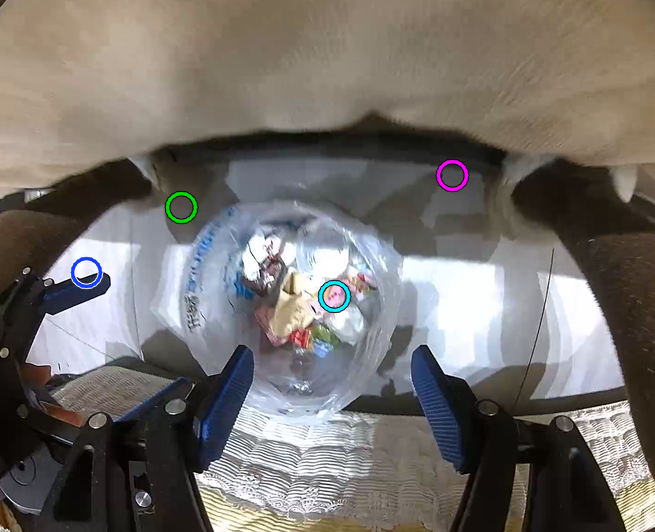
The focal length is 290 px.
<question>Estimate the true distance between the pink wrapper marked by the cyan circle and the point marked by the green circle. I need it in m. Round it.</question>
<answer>0.32</answer>
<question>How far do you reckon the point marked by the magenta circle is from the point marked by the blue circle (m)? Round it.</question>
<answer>0.85</answer>
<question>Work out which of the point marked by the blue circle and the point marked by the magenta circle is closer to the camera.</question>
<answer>point marked by the magenta circle</answer>
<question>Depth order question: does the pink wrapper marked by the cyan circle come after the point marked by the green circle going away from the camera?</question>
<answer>Nope</answer>
